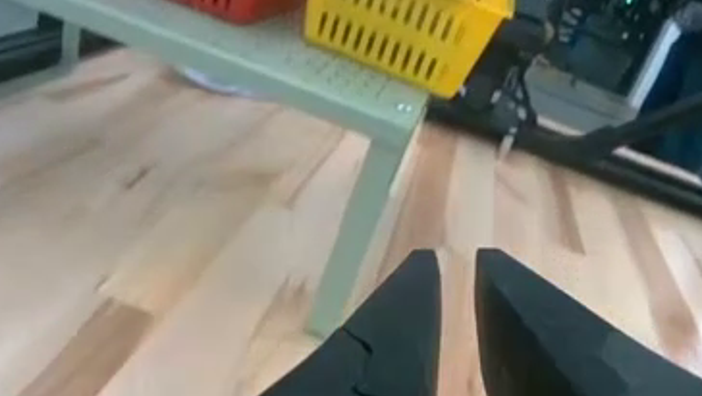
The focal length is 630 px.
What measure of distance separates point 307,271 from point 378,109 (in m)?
0.15

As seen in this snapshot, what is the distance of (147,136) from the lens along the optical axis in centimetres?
49.8

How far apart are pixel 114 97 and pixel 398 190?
252mm

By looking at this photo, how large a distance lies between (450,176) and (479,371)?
0.27m

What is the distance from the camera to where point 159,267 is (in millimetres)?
365

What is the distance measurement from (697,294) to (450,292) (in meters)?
0.27

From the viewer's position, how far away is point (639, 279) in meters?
0.53

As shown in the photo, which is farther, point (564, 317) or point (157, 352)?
point (157, 352)

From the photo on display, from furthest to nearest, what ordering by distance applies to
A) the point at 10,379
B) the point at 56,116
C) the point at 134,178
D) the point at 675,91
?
the point at 675,91 → the point at 56,116 → the point at 134,178 → the point at 10,379

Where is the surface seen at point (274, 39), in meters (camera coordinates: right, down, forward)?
(-0.040, -0.085, 0.335)

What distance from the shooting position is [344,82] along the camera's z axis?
1.012 feet

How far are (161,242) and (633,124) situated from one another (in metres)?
0.56

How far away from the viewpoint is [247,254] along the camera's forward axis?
0.40 meters

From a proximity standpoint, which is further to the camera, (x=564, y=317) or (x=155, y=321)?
(x=155, y=321)

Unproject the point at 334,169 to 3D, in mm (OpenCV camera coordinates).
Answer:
(-13, -25, 544)

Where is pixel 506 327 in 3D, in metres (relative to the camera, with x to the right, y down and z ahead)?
(0.021, 0.017, 0.083)

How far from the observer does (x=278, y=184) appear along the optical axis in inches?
19.44

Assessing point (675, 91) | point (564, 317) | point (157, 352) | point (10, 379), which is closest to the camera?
point (564, 317)

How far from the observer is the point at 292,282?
1.278ft

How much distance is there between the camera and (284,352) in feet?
1.10

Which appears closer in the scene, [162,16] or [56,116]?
[162,16]

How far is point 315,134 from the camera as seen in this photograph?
0.60m

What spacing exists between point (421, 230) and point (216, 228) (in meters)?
0.16
